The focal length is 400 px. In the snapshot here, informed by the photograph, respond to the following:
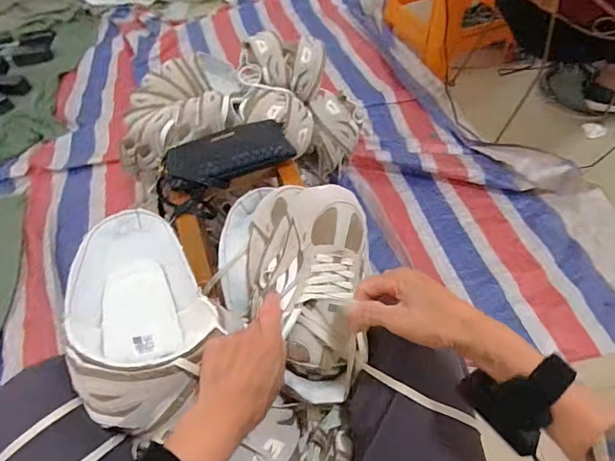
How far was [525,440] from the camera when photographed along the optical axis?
31.4 centimetres

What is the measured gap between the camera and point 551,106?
1.23 m

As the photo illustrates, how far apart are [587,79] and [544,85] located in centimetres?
11.5

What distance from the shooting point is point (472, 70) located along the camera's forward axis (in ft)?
4.24

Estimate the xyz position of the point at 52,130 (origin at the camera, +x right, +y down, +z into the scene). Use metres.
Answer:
(-0.778, -0.306, 1.258)

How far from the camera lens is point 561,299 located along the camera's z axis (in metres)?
0.85

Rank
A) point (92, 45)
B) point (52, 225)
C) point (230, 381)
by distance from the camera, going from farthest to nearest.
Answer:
point (92, 45), point (52, 225), point (230, 381)

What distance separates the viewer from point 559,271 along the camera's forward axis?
2.916ft

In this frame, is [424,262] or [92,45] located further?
[92,45]

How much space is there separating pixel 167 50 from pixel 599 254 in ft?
4.86

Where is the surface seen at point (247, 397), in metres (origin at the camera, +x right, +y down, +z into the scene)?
(-0.053, 0.149, 0.359)

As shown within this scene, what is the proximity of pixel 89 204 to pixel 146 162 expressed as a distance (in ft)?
1.19

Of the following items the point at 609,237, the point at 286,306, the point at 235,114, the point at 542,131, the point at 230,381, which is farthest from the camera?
the point at 542,131

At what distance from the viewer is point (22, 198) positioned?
1111 millimetres

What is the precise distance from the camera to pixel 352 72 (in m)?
1.36

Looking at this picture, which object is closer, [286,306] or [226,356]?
[226,356]

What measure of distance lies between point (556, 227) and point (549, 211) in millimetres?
42

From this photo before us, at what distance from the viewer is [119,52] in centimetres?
147.7

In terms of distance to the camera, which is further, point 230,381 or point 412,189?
point 412,189

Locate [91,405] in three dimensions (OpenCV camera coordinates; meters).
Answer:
(-0.201, 0.164, 0.383)

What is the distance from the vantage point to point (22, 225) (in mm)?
1052

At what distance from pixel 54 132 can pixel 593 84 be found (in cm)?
164.0

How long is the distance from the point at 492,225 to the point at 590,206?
0.766 ft
